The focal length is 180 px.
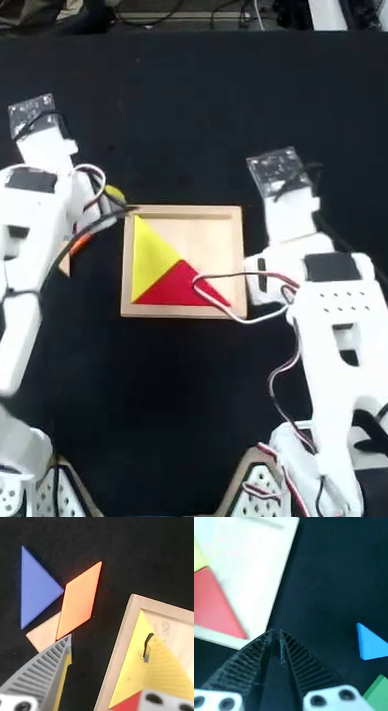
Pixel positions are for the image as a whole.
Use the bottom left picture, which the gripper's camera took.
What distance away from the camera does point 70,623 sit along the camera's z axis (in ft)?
0.51

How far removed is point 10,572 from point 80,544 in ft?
0.20

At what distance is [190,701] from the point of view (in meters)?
0.07

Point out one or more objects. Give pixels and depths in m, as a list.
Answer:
- orange parallelogram (79,600): 0.152 m
- blue triangle (36,587): 0.138 m

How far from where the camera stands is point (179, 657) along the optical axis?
18.0 centimetres

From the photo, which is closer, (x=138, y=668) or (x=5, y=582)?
(x=5, y=582)

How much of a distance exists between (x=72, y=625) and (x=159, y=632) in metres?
0.08

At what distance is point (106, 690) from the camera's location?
16.8cm

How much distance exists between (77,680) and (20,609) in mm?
80

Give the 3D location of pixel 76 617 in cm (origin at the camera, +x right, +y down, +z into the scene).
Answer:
(-1.8, 0.3, 15.4)

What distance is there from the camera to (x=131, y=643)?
16.5 cm

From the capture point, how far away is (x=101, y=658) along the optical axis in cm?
16.7

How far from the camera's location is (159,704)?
2.87 inches

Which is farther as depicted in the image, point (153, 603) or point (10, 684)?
point (153, 603)

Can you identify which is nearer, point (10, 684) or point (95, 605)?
point (10, 684)

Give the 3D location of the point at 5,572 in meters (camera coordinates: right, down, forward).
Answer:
(-0.072, -0.033, 0.140)

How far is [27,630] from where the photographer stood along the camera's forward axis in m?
0.15

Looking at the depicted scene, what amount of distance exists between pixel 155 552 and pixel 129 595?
4.2 cm
